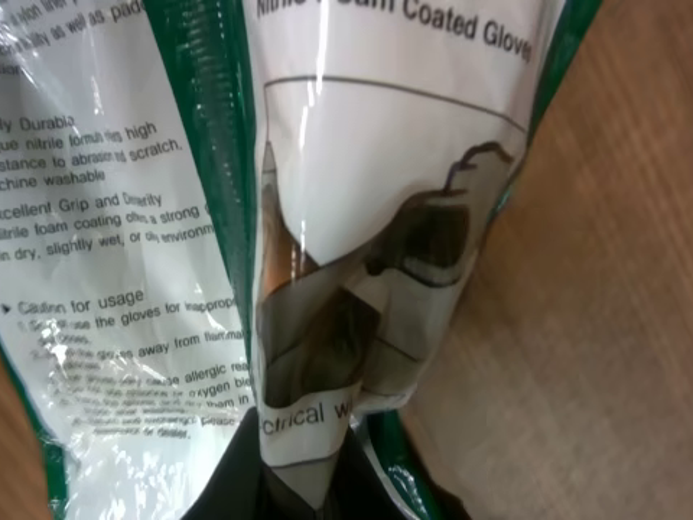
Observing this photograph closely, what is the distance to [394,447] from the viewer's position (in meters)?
0.10

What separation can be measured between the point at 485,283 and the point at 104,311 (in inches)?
3.09

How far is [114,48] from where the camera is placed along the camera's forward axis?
0.08 m

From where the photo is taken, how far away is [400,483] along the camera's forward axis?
10.2 centimetres

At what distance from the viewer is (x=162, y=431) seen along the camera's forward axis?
10.6 centimetres

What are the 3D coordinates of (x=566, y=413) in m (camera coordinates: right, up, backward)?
(0.043, -0.030, -0.097)

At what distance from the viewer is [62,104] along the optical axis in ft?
0.28

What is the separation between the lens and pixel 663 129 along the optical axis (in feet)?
0.27

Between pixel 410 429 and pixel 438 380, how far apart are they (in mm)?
13

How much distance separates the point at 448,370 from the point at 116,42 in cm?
8.9

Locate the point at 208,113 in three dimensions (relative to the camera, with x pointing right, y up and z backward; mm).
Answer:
(-25, 27, -83)

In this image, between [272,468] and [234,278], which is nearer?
[272,468]

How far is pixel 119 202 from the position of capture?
0.09 meters

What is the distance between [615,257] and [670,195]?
0.01 m

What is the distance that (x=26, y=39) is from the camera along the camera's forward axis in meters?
0.08

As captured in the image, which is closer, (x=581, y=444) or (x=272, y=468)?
(x=272, y=468)

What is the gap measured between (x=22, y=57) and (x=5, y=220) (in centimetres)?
3.4

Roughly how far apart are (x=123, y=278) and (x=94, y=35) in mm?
47

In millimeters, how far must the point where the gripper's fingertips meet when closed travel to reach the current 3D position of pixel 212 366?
22

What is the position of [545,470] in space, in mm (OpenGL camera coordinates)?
(41, -44, -101)

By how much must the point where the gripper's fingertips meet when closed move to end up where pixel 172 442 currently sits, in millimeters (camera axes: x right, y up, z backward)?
(-31, -9, -13)

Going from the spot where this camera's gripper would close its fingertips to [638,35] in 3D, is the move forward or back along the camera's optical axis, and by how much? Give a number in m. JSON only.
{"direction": "back", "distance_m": 0.017}

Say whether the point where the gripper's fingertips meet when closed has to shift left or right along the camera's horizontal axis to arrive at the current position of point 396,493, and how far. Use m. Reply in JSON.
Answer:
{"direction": "right", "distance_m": 0.021}

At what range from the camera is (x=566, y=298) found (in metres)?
0.09
